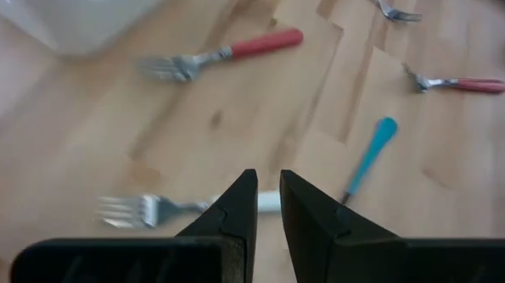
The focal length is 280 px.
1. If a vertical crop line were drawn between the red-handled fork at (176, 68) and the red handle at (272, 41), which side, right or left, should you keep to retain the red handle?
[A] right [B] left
A
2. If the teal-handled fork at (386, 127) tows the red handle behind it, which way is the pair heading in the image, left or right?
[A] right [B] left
A
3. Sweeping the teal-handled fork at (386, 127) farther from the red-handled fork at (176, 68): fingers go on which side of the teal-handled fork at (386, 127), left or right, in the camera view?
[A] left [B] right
A
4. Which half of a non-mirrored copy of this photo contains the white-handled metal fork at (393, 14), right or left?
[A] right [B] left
A
